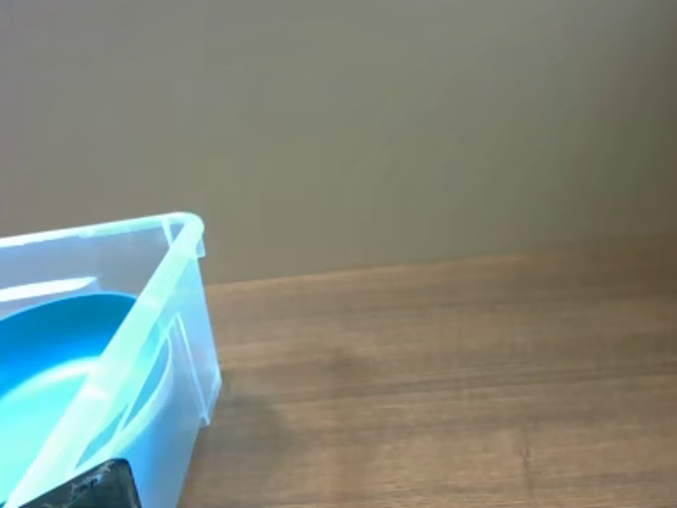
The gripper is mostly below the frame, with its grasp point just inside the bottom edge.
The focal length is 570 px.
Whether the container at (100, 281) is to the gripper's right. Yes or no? no
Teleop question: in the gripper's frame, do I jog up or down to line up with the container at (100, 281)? down
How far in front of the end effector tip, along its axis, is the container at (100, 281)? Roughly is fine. about 32 cm
